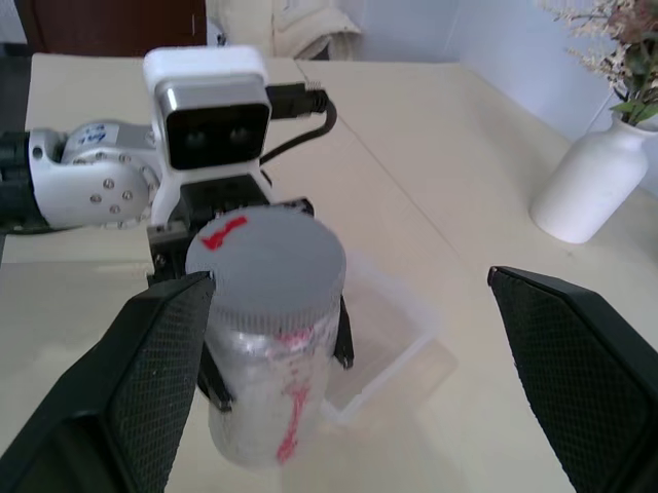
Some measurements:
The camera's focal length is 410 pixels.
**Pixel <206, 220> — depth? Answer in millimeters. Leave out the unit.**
176

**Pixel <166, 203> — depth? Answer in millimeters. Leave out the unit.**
197

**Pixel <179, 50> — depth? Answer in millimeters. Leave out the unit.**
155

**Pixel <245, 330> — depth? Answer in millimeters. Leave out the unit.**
116

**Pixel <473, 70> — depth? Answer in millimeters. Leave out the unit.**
913

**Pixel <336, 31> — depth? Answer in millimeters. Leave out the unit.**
1095

